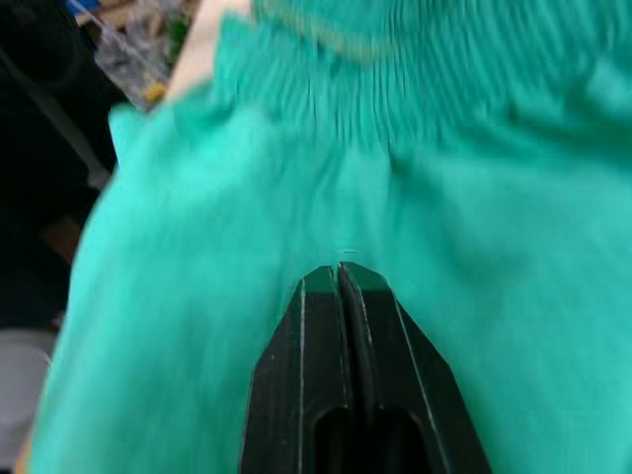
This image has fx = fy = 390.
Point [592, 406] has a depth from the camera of 6.7 cm.
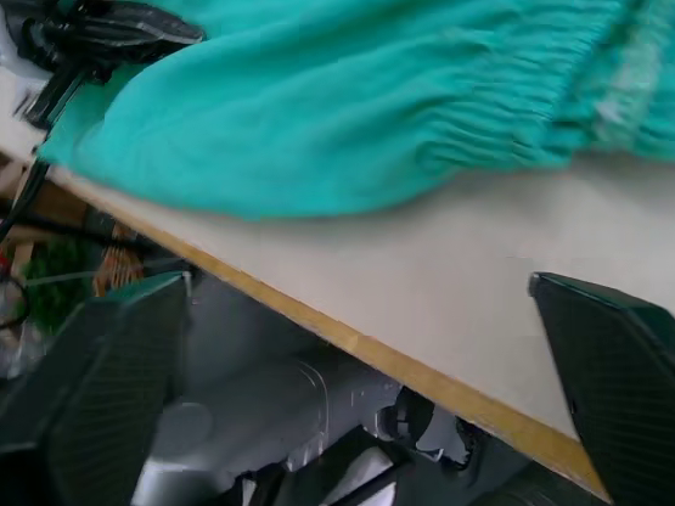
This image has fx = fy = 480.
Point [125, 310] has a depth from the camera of 7.4 cm.
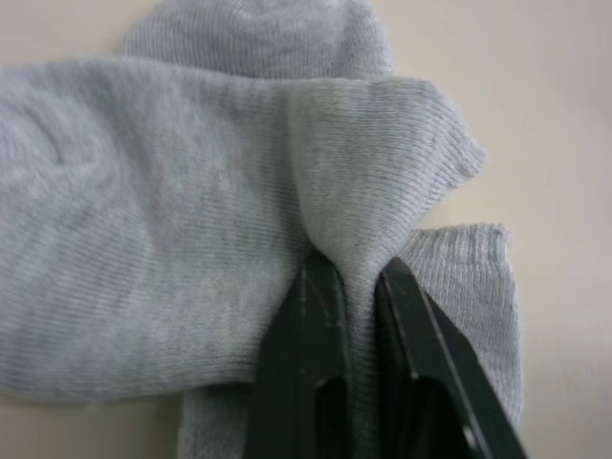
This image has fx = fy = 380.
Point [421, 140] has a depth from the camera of 8.2 cm.
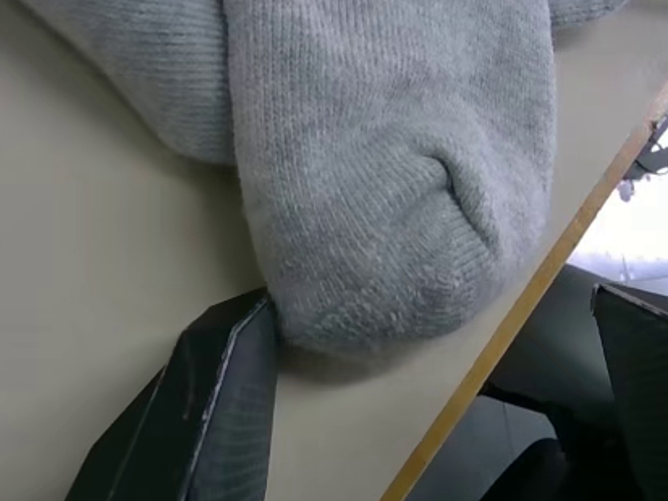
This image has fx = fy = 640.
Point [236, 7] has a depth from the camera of 8.4 cm.
